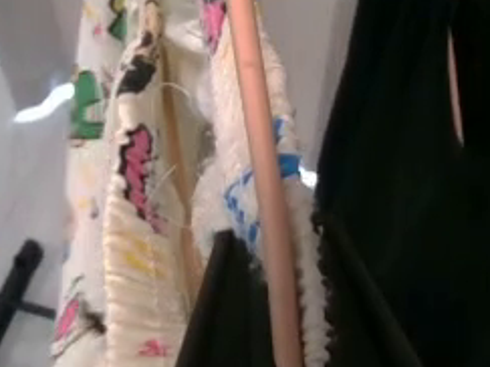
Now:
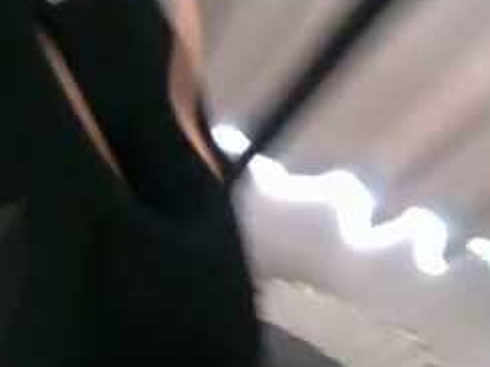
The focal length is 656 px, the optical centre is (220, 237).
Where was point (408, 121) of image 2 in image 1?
out of view
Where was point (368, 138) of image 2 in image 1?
out of view
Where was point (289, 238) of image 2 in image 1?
out of view
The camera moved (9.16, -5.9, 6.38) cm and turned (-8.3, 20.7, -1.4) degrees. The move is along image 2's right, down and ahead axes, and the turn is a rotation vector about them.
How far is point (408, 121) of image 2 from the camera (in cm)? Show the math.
Match in image 1: out of view, so can't triangulate
Depth ≈ 124.7 cm
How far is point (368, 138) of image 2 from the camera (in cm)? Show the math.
Match in image 1: out of view, so can't triangulate
Depth ≈ 131.6 cm
